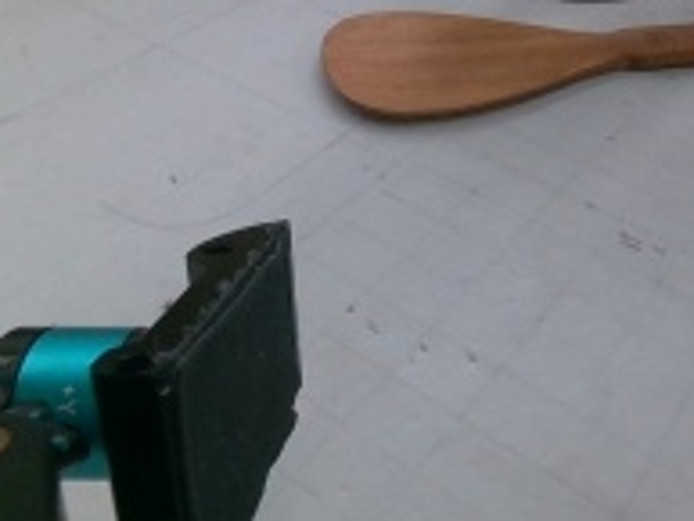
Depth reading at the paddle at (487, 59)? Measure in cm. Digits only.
31.9
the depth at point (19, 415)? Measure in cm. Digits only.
8.0
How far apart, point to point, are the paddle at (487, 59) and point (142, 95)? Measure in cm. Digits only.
13.8
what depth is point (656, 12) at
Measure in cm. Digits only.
36.3
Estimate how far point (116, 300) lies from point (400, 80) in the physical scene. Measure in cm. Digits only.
13.6
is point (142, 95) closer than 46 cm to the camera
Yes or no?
Yes
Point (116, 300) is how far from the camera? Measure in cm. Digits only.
24.2
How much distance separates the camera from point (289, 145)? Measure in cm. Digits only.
29.2
